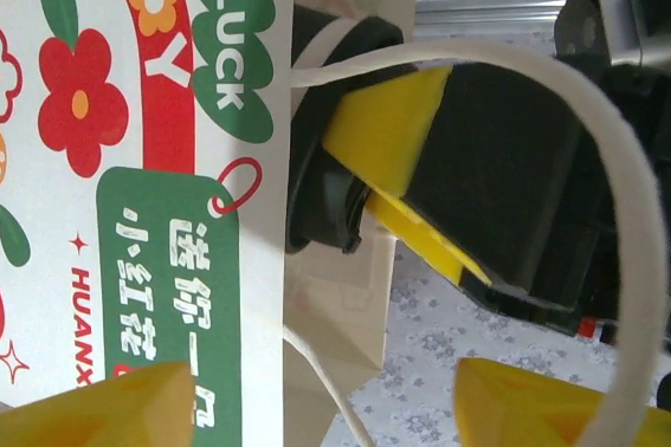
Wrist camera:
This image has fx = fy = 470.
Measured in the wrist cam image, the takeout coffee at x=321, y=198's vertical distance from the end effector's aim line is 14mm up.
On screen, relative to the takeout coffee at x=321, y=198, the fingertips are lower.
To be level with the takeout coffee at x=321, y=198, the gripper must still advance 60mm.
